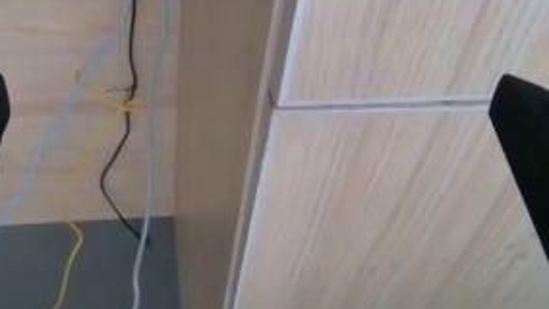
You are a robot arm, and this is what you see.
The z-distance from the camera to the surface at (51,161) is 99.9 centimetres.
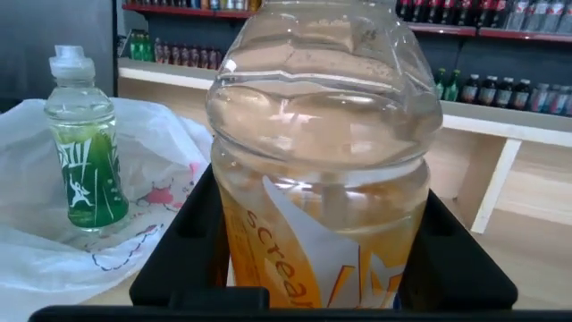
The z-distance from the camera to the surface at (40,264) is 29.8 centimetres.
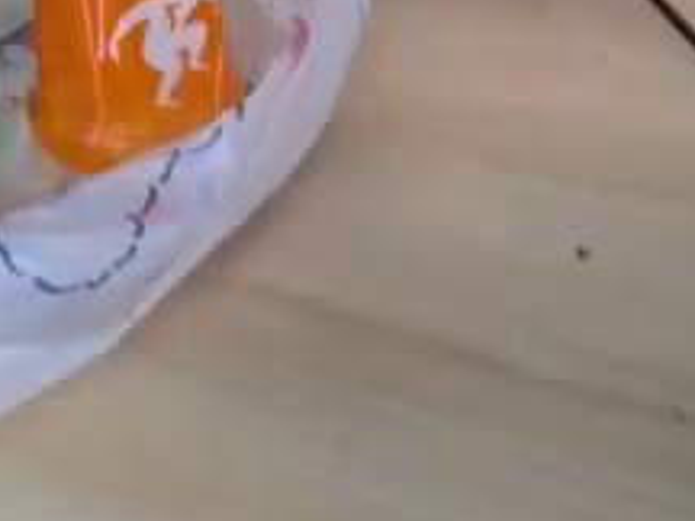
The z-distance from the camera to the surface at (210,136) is 27.2 centimetres.
